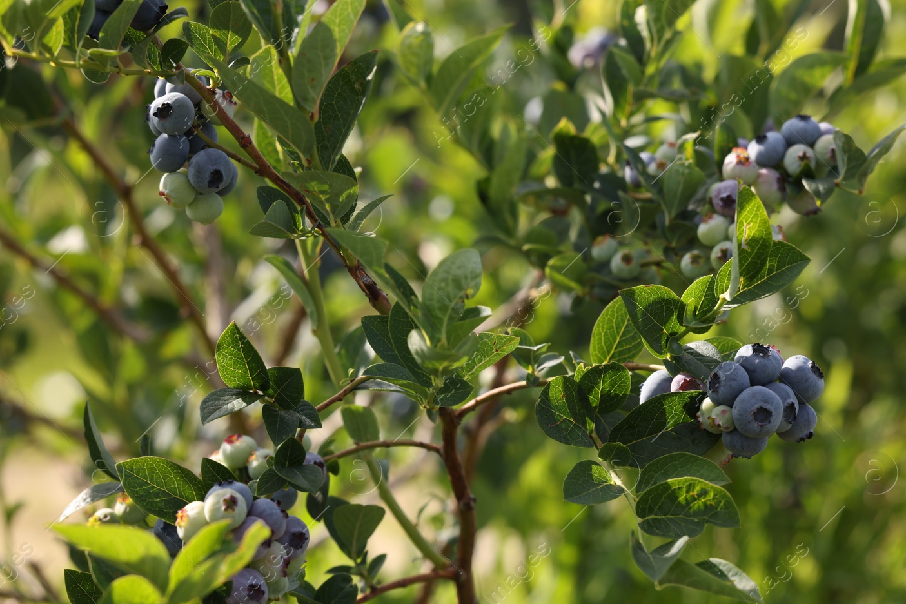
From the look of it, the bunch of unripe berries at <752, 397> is twenty-eight centimetres from the camera.
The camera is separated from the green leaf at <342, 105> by thirty-one centimetres.
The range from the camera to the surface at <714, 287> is thirty centimetres.
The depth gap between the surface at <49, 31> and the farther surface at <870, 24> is nine centimetres.
